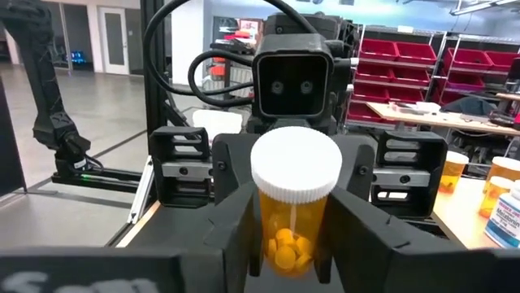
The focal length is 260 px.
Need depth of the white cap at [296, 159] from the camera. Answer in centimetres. 8.3 cm
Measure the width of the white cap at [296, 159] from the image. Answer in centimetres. 2.8 cm
